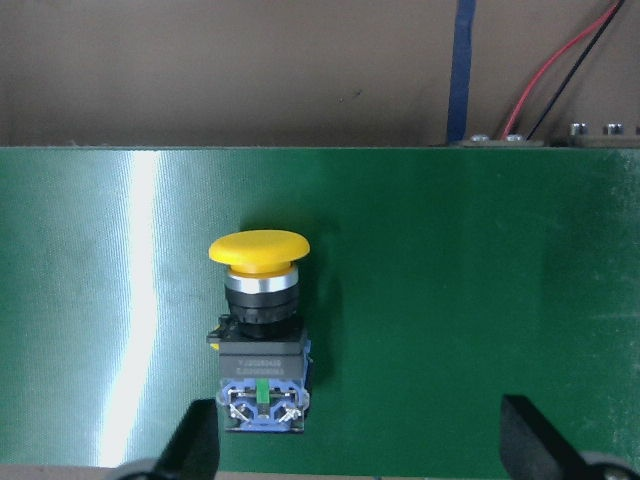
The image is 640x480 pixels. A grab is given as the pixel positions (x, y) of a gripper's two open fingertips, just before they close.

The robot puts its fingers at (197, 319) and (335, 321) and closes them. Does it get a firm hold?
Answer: Yes

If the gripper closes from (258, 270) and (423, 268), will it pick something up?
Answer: No

